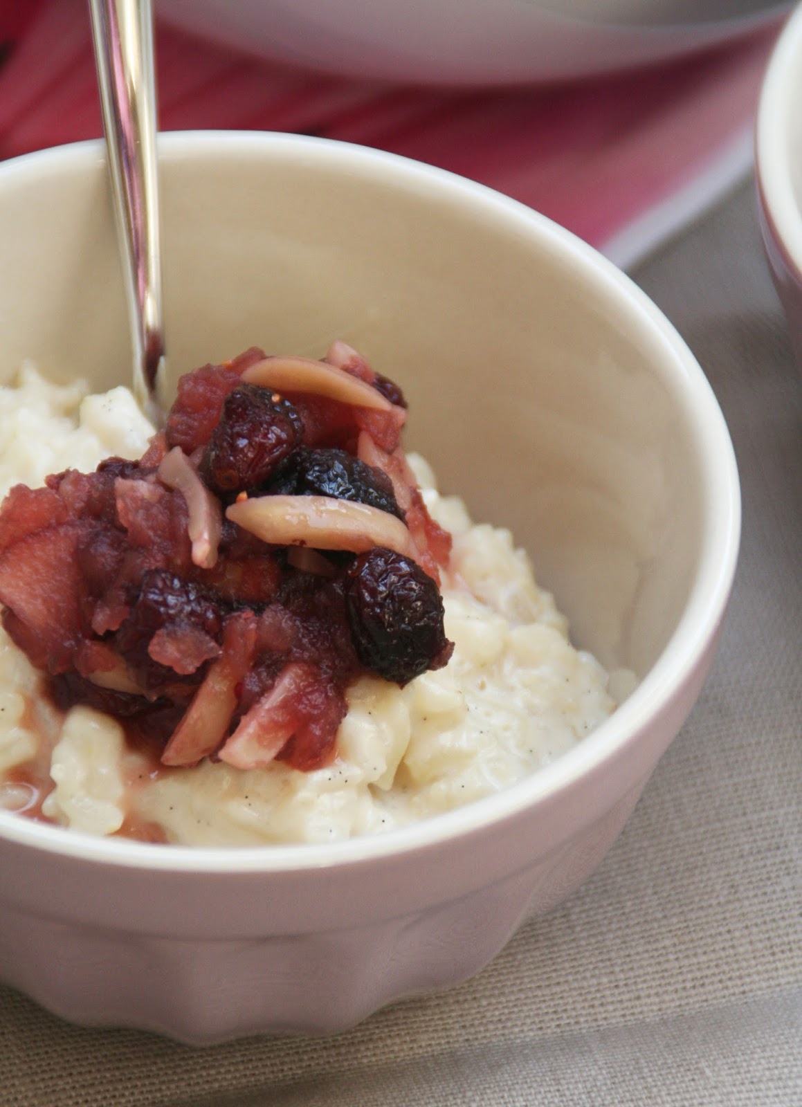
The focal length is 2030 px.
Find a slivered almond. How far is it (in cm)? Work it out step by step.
Pixel: (322, 523)
Edges: (226, 509), (410, 536)
Apparent size = √((410 − 226)² + (536 − 509)²) = 186 px
Real size ≈ 2.0 cm
Distance from the camera = focal length × real size / apparent size = 2030 × 2.0 / 186 = 21.8 cm
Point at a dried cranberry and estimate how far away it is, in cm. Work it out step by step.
Pixel: (394, 616)
Edges: (370, 551), (418, 675)
Apparent size = √((418 − 370)² + (675 − 551)²) = 133 px
Real size ≈ 1.4 cm
Distance from the camera = focal length × real size / apparent size = 2030 × 1.4 / 133 = 21.4 cm
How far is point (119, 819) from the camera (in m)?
0.211
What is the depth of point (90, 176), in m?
0.245
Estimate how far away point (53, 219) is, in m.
0.246
